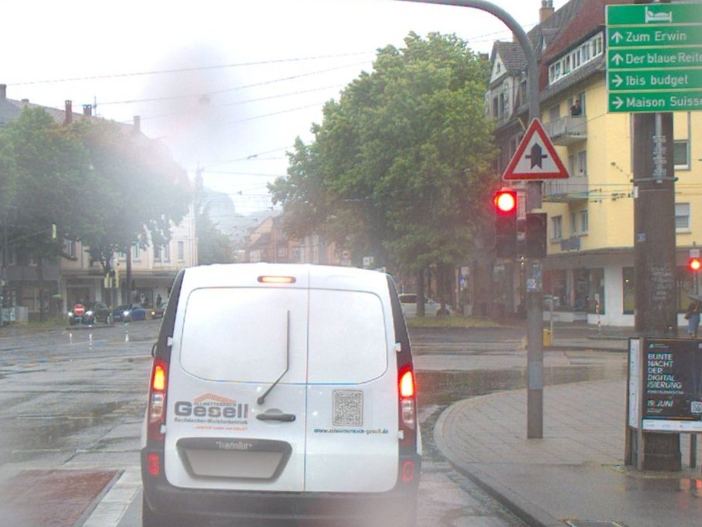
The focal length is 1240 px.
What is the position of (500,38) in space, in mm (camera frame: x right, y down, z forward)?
(1500, -2149, 12633)

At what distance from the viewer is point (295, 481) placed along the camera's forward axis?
7.32 meters

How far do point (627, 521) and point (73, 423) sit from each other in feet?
13.3

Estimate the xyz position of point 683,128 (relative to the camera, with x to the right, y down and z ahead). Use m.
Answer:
(3.25, -1.26, 12.40)

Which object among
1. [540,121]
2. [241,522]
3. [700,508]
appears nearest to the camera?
[241,522]

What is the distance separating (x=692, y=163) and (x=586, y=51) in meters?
1.47

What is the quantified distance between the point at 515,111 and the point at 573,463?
3468mm

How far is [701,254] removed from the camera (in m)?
54.7

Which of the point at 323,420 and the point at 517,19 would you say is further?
the point at 517,19

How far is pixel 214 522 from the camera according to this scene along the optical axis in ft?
24.2

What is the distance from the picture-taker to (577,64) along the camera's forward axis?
41.1ft

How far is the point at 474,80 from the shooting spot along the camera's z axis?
41.9 feet

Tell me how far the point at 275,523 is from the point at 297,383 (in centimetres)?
81

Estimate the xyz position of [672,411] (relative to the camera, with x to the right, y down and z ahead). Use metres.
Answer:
(3.14, 1.39, 12.27)

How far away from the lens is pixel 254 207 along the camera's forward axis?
7.39 meters

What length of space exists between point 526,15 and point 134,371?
22.1 ft

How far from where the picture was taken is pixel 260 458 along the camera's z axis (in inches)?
291

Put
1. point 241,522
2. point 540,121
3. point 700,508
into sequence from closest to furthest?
point 241,522, point 700,508, point 540,121

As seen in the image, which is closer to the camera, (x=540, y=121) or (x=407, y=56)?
(x=407, y=56)

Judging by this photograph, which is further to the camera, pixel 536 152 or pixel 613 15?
pixel 536 152

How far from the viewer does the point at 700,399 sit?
12260 millimetres

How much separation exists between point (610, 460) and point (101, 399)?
6858 millimetres

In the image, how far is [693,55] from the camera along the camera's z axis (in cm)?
1226
